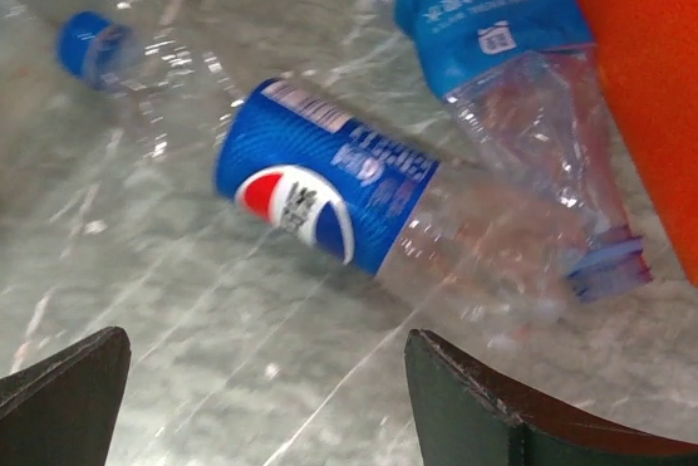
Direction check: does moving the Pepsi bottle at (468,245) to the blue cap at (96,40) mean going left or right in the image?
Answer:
left
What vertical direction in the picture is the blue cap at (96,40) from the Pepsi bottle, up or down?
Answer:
up
